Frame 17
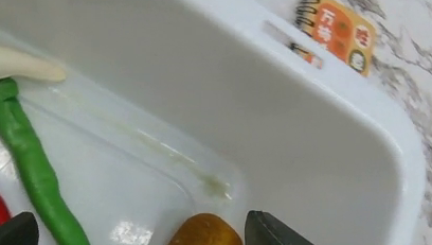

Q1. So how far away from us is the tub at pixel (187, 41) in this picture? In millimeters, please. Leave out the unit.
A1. 238

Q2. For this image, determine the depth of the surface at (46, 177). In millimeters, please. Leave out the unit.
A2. 283

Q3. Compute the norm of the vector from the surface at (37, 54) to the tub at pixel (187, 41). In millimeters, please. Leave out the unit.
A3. 127

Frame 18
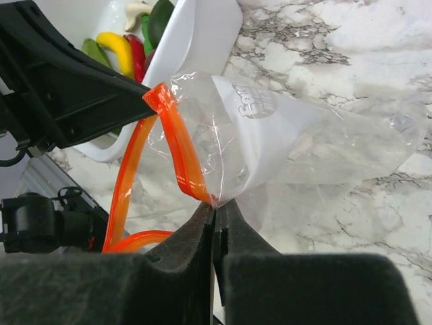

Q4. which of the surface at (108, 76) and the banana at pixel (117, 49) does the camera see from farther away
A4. banana at pixel (117, 49)

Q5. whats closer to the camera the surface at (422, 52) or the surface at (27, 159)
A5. surface at (422, 52)

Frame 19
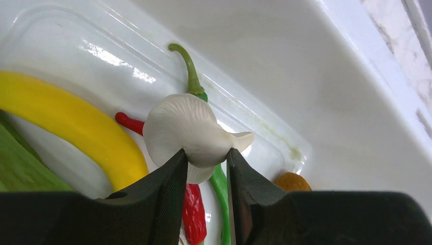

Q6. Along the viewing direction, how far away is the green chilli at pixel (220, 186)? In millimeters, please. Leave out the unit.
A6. 244

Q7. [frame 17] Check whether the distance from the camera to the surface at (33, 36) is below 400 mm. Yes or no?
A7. yes

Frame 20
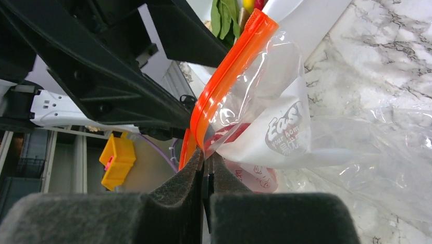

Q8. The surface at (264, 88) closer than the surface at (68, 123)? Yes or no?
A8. yes

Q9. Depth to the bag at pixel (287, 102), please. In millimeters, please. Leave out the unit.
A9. 127

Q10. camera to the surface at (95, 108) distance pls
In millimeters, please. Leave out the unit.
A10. 164

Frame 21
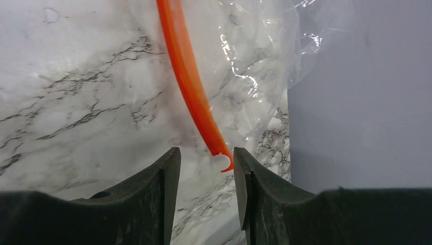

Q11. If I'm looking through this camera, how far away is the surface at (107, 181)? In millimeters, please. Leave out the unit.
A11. 142

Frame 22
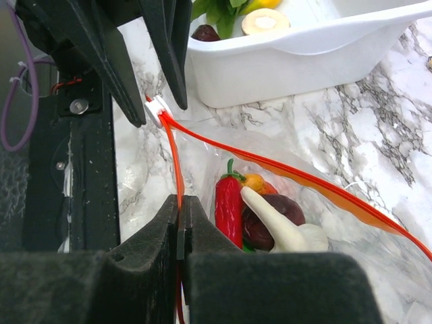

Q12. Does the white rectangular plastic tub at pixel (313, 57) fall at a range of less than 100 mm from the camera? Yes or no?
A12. no

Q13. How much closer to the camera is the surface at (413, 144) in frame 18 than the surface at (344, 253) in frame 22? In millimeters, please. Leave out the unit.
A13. 46

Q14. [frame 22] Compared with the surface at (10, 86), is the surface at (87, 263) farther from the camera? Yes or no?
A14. no

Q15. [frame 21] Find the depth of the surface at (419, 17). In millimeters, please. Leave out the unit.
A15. 206

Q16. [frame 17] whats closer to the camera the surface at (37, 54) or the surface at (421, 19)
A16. surface at (37, 54)

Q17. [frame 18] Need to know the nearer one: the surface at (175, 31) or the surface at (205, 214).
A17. surface at (205, 214)

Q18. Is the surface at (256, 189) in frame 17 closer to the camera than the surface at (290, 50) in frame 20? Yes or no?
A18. no

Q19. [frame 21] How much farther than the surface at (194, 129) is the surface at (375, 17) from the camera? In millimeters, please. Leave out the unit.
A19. 43

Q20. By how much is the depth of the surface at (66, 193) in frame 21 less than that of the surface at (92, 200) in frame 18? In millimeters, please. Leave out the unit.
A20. 457

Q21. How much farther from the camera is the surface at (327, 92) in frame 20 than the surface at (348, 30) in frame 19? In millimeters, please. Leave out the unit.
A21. 220

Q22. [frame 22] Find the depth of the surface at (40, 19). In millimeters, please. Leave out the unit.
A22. 355

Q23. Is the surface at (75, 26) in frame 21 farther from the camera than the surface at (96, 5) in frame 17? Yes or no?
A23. no

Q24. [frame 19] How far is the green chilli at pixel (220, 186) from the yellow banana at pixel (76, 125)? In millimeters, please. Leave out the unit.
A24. 151

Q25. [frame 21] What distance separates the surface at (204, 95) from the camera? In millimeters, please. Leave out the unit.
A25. 181

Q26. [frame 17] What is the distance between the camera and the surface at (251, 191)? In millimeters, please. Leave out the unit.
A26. 362

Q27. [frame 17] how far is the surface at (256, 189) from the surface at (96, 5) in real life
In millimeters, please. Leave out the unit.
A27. 188

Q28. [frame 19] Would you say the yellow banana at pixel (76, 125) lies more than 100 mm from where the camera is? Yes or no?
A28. yes

